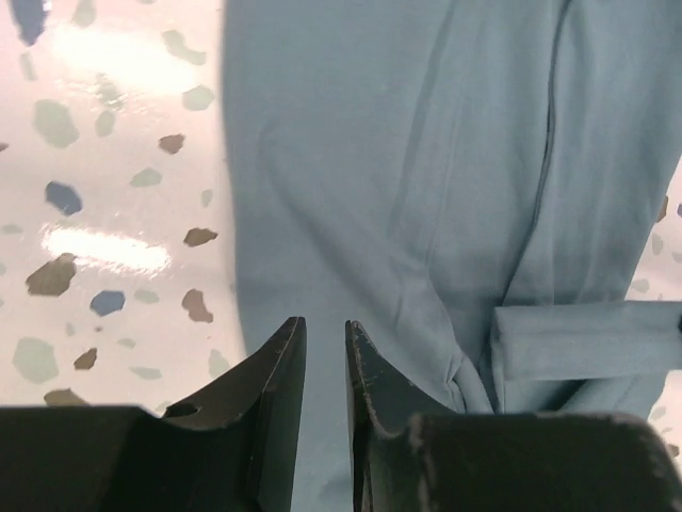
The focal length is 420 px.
Depth reading at the spot at [269, 373]?
A: 6.6 in B: 2.0 in C: 12.1 in D: 3.6 in
D
Depth reading at the spot at [120, 82]?
A: 15.3 in B: 7.0 in
B
Depth reading at the spot at [366, 72]?
A: 32.5 in B: 3.9 in C: 16.0 in D: 7.9 in
D
